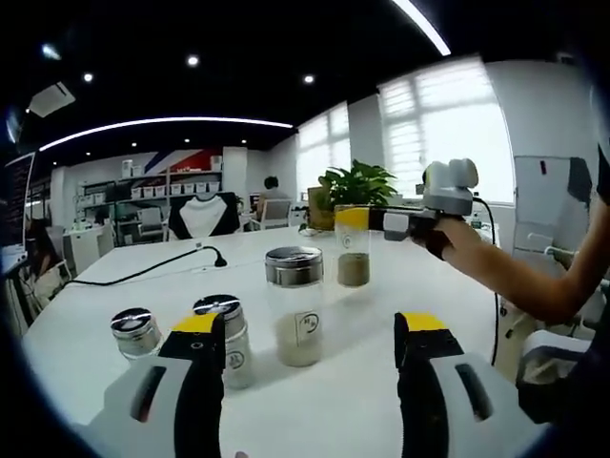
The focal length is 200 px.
The camera is separated from pixel column 189, row 218 by 42.3 inches.
Pixel column 304, row 249 is at a depth of 7.7 inches.
The distance between the lens and pixel column 225, row 230 is 43.9 inches.
Seen from the camera, pixel column 430, row 347 lies at a depth of 2.6 inches.
The real-world distance between pixel column 158, row 223 and pixel column 359, row 172 is approximately 166.8 inches.
Pixel column 359, row 172 is at a depth of 36.9 inches.
Comparing how far pixel column 261, row 305 and pixel column 158, row 223 are from the camera, the farther is pixel column 158, row 223.
Between pixel column 261, row 305 and pixel column 189, row 218, the distance is 40.5 inches.
